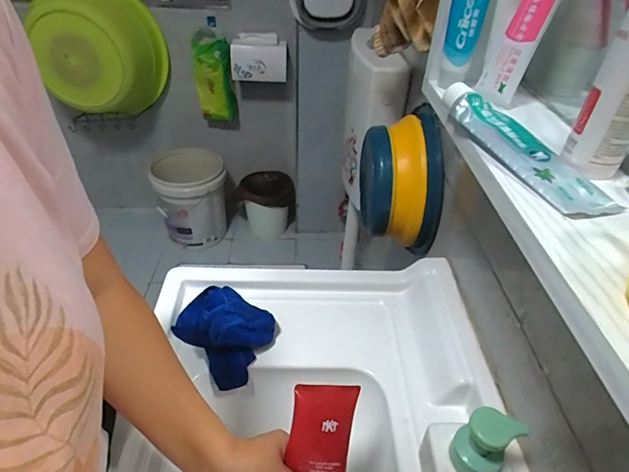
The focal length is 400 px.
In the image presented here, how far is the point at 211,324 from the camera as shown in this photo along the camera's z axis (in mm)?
568

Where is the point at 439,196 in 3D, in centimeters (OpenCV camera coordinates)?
(21.5, -6.7, 68.8)

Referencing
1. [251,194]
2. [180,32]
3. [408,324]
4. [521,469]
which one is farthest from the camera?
[251,194]

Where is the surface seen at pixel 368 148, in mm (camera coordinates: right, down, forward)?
(104, -169, 780)

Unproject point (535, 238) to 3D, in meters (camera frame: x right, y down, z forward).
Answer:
(0.128, 0.002, 0.232)

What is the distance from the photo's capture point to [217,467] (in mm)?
358

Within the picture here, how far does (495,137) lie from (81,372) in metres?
0.313

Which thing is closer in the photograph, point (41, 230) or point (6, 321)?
point (6, 321)

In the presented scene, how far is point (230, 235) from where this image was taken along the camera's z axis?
194.5 centimetres

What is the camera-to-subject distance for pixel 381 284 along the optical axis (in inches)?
26.21

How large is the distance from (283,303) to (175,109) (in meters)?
1.314

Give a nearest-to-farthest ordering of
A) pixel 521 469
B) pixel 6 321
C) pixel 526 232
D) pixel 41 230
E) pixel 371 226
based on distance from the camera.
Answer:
pixel 6 321, pixel 41 230, pixel 526 232, pixel 521 469, pixel 371 226

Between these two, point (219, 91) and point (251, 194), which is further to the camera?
point (251, 194)

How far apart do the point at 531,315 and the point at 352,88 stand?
0.789 m

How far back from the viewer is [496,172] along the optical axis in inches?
11.36

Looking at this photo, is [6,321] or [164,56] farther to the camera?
[164,56]

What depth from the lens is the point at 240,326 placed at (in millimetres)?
548

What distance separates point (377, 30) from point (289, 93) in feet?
3.163

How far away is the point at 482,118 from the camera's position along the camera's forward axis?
1.084ft

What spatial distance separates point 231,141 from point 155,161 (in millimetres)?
355

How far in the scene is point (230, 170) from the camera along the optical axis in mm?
1940

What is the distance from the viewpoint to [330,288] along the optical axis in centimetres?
66.1

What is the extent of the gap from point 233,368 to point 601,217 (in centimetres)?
46.4
